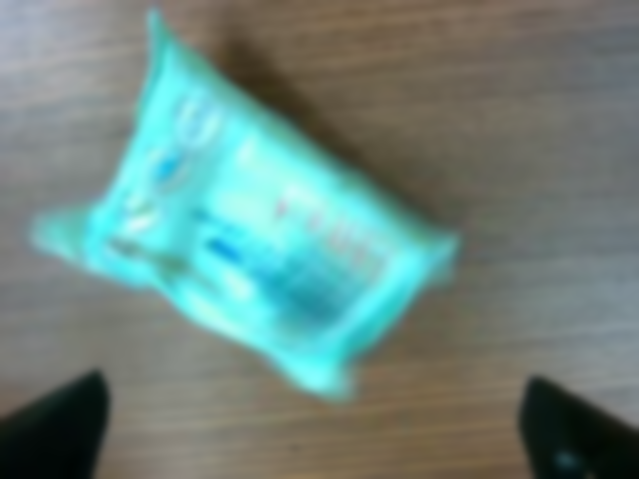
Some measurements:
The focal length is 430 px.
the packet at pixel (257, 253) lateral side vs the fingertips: Left
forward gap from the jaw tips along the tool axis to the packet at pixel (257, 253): 5 centimeters
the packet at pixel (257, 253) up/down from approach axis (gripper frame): Up by 1 centimeter
